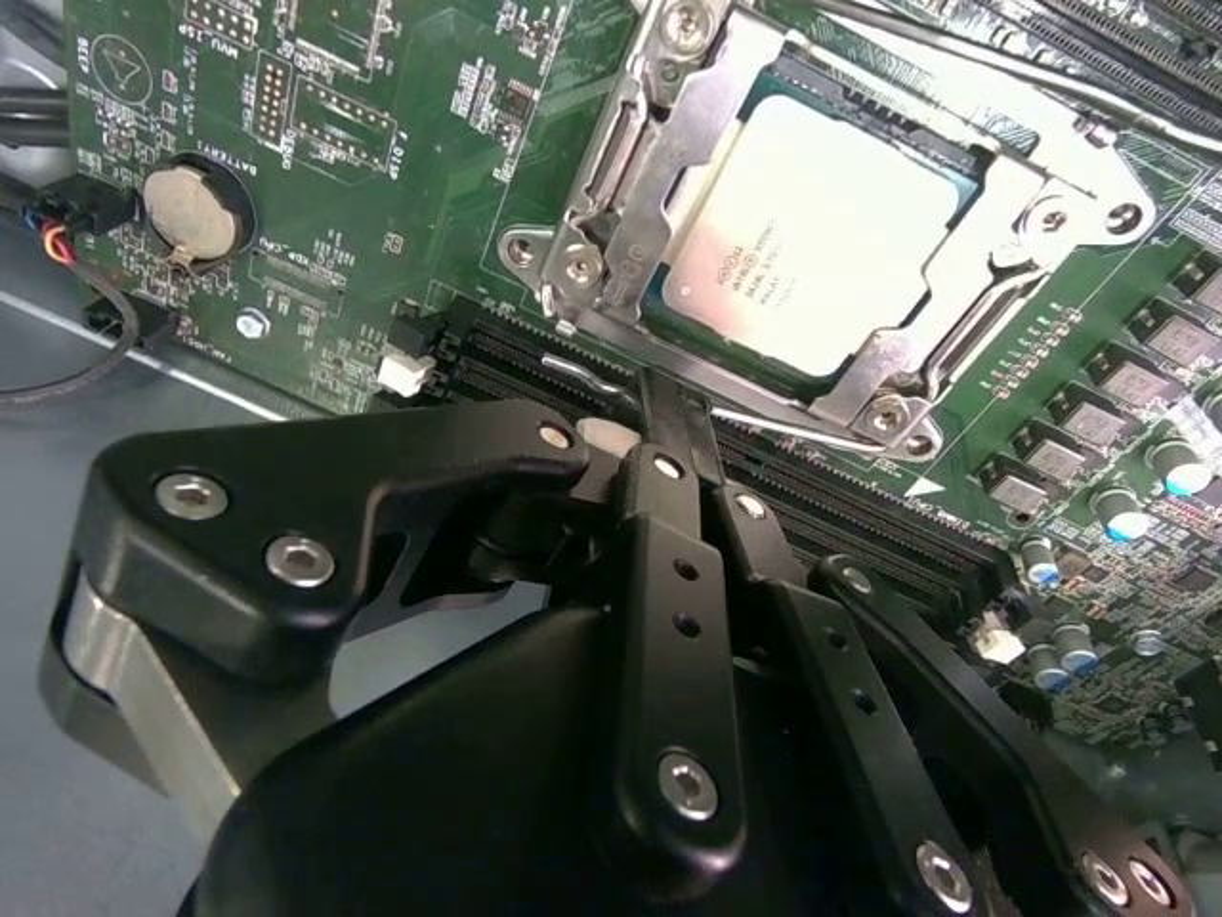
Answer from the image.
If you stuck a marker halfway between the coin battery at x=195, y=209 and the motherboard socket, which side of the marker would the motherboard socket be on, right or left? right
Suppose the robot wants the cpu dead centre in its view. Should it rotate the camera left or right? right
Should a centred tool travel towards or away from the right side of the frame to grab the cpu? towards
Moving the center of a region of interest from the coin battery at x=195, y=209 over to the motherboard socket, is the horizontal move to the left or right? right
